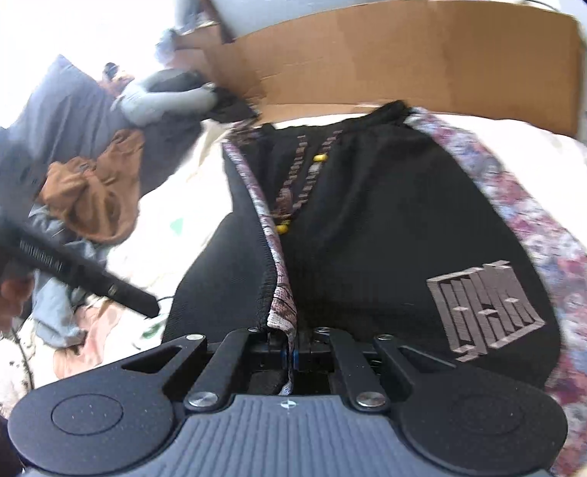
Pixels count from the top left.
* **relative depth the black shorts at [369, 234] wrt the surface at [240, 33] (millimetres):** -317
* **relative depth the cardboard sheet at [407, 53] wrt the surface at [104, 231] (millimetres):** -111
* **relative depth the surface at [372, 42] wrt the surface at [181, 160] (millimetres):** -174
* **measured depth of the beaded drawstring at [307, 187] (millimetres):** 381
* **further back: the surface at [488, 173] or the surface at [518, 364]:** surface at [488, 173]
